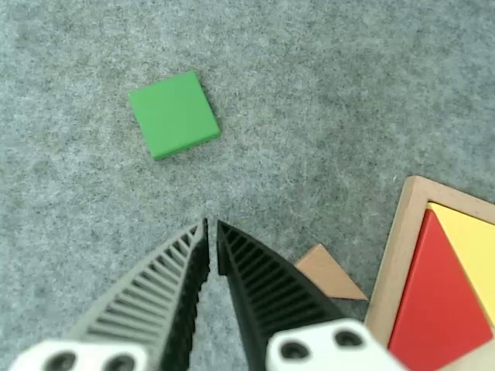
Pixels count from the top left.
[INFO] distance from the green square near (174, 115) to the tan triangle near (329, 273): 10.7 centimetres
[INFO] the green square near (174, 115) grasp width: 3.6 centimetres
[INFO] camera depth of the tan triangle near (329, 273): 16.6 centimetres
[INFO] the green square near (174, 115) range from camera: 17.2 centimetres
